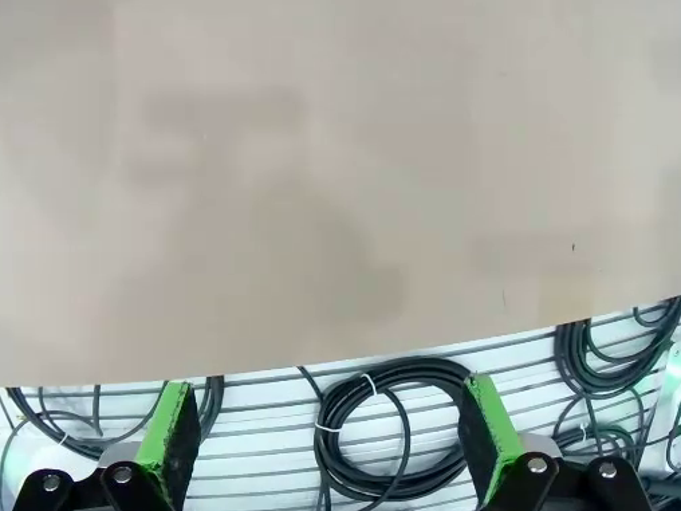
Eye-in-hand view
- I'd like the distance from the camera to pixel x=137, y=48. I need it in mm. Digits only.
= 223
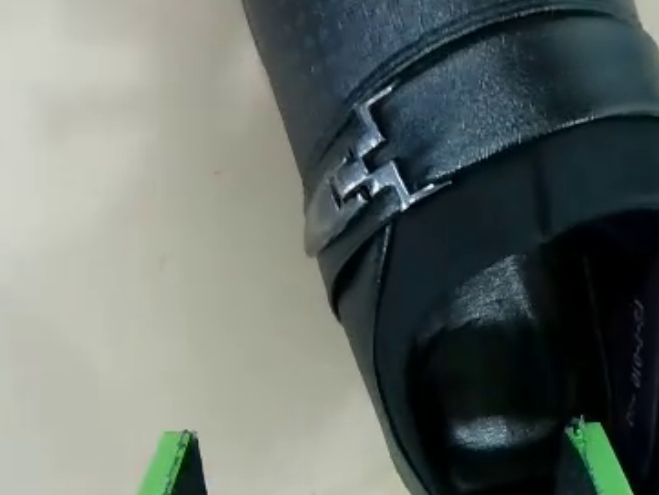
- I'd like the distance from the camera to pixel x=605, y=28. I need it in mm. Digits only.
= 108
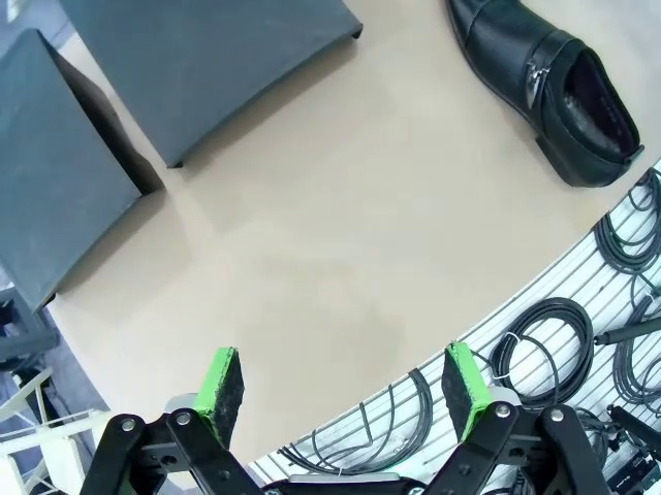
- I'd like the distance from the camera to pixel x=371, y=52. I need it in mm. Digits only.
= 337
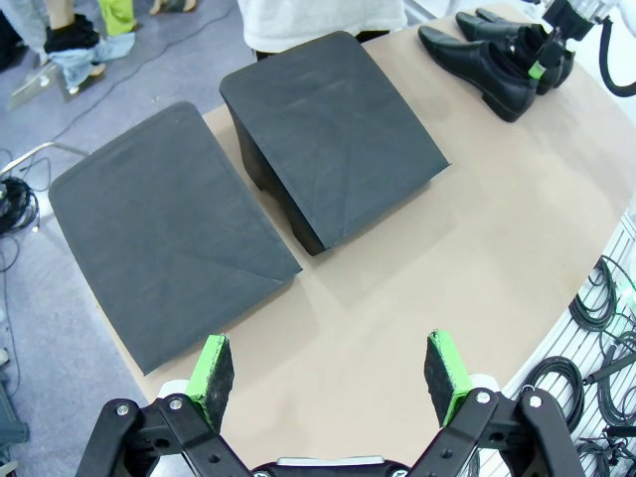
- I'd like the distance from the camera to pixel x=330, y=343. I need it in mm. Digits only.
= 426
